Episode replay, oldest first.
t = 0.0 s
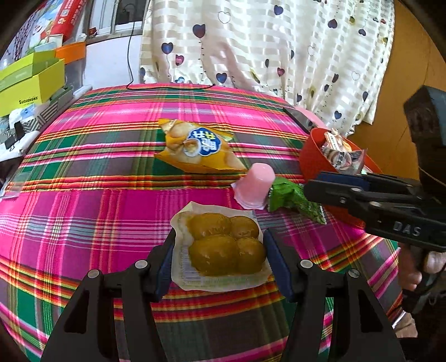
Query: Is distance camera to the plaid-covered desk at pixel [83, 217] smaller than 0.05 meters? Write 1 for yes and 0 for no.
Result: 0
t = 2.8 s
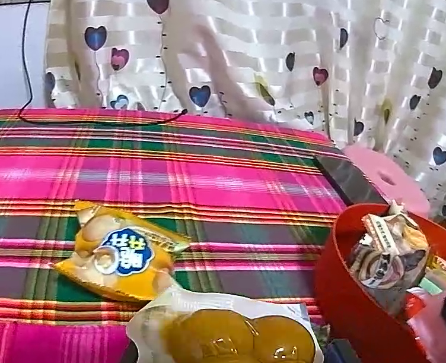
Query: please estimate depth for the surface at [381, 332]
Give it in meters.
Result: 0.231 meters
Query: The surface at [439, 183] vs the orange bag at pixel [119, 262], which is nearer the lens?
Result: The orange bag at pixel [119, 262]
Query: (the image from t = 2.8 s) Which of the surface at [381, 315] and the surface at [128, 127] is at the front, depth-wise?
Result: The surface at [381, 315]
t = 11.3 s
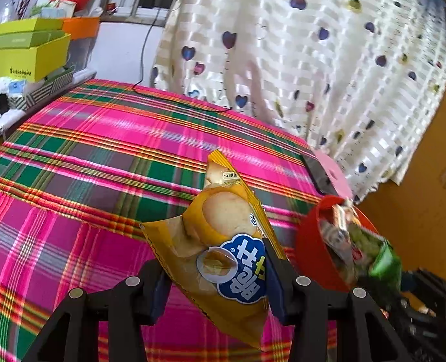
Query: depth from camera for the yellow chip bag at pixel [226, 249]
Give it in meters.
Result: 0.091 meters
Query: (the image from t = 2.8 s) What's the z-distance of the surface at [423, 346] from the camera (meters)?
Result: 0.130 meters
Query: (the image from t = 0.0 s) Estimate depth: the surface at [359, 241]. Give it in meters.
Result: 0.182 meters
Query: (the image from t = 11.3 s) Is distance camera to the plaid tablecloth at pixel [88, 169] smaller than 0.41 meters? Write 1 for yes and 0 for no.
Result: 1
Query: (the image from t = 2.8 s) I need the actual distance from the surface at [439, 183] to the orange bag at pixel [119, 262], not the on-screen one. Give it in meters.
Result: 0.957 meters
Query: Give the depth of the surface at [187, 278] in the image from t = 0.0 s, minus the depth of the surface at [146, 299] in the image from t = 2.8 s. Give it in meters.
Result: -0.144 meters
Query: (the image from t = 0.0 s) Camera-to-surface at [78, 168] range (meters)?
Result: 0.174 meters
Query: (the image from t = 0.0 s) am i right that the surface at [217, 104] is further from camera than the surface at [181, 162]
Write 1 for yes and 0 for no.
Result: 1
